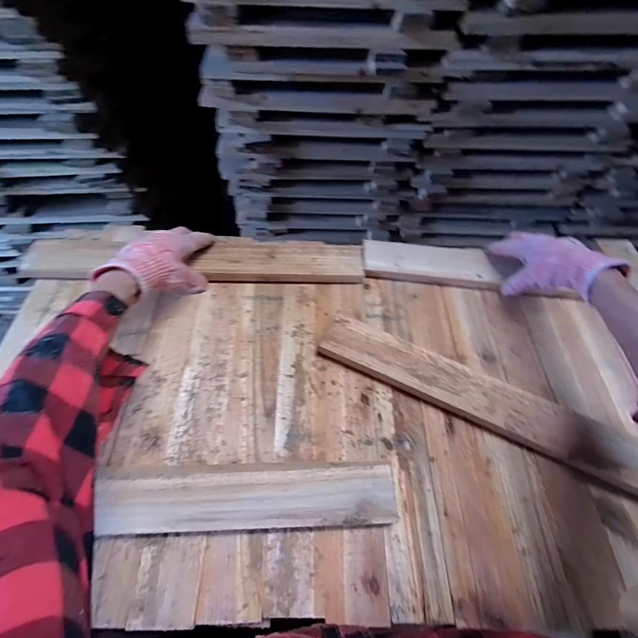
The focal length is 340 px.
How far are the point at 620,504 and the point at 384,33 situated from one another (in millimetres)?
810

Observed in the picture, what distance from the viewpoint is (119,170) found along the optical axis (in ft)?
3.346

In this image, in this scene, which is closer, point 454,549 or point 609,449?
point 454,549

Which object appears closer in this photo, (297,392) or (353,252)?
(297,392)

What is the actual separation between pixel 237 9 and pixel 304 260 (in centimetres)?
47.1

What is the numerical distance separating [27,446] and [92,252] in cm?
39.5

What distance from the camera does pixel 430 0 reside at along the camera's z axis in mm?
583

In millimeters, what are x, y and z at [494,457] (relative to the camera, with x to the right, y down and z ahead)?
(209, 165, 406)

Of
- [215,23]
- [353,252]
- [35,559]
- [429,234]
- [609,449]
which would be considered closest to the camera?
[35,559]

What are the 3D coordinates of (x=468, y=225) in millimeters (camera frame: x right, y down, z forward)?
(462, -289, 1045)

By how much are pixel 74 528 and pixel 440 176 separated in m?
0.967

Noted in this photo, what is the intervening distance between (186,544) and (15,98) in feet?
3.681

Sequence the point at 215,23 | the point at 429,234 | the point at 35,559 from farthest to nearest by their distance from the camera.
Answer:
1. the point at 429,234
2. the point at 215,23
3. the point at 35,559

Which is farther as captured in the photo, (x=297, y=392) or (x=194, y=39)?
(x=194, y=39)

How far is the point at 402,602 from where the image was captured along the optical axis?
0.329 metres

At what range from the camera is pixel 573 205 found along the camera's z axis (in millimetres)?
995

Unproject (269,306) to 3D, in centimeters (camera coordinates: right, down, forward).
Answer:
(-7.4, -1.9, 50.2)

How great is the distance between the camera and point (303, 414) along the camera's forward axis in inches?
16.63

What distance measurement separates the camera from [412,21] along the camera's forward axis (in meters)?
0.613

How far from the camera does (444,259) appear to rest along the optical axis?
1.787 ft

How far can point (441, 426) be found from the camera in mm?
421

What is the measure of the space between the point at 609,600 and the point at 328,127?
880mm

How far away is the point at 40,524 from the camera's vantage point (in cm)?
19.6
